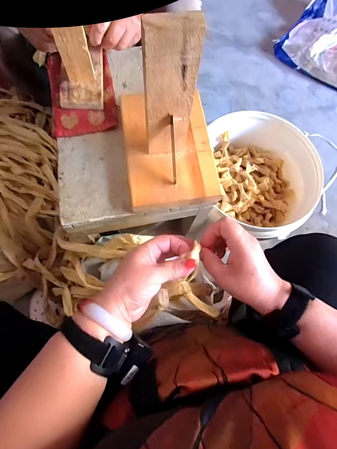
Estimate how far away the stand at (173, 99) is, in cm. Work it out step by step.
Endpoints: (158, 13), (175, 207)
Real span ≈ 25.3 cm
Span in pixels = √((175 - 158)² + (207 - 13)²) = 195 px
Focal length ≈ 250 px
Depth = focal length × real span / span in pixels = 250 × 25.3 / 195 = 32.4 cm
